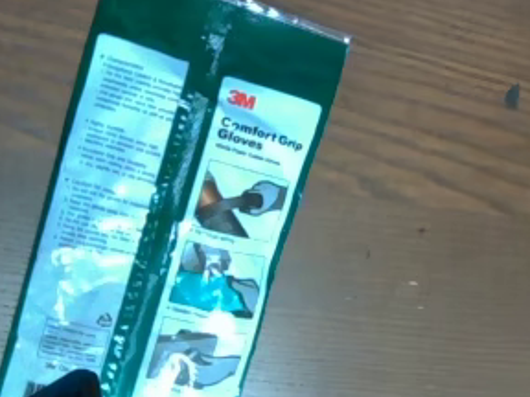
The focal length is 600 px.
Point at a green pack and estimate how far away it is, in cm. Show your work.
Location: (207, 83)
Endpoints: (45, 205), (273, 275)
Apparent size = sqrt((273 - 45)^2 + (275 - 205)^2) = 239 px
Real size ≈ 13.3 cm
Depth = focal length * real size / apparent size = 600 * 13.3 / 239 = 33.4 cm
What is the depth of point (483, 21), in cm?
37.8
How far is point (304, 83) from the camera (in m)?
0.352
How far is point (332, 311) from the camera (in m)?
0.384
